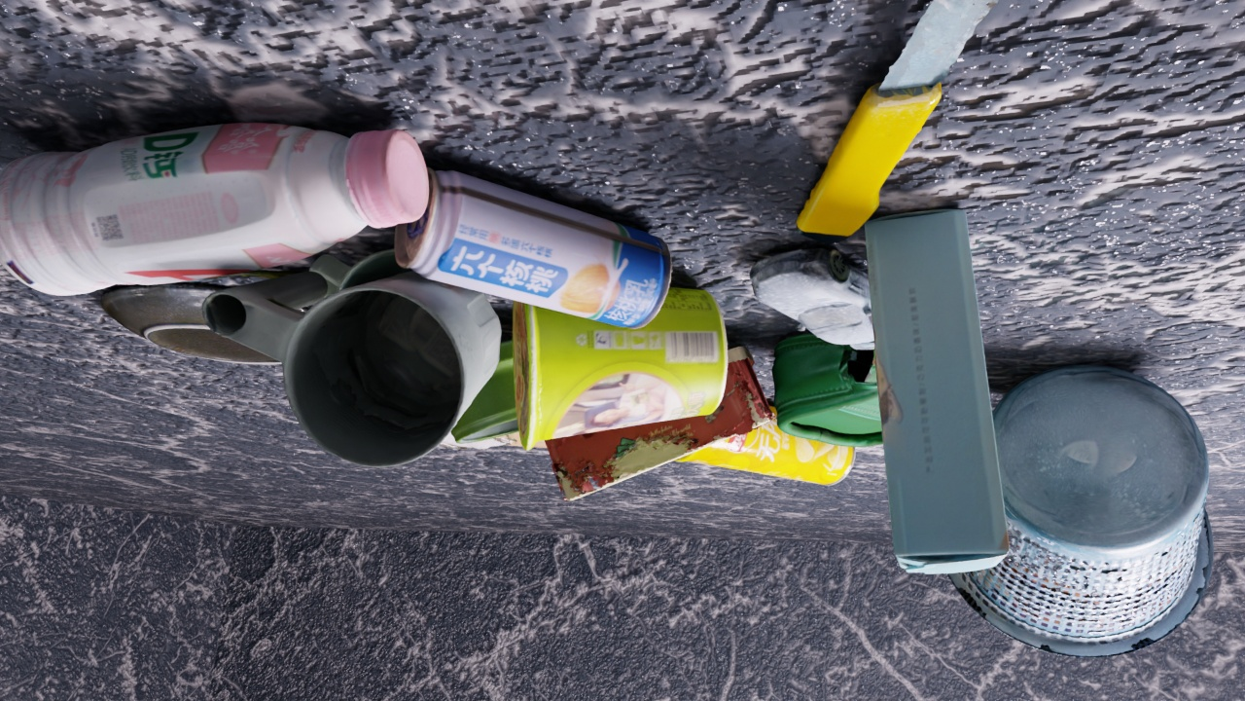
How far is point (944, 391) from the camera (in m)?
0.426
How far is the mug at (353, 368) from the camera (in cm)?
44.6
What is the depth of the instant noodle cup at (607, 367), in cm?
55.8
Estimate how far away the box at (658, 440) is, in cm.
68.3
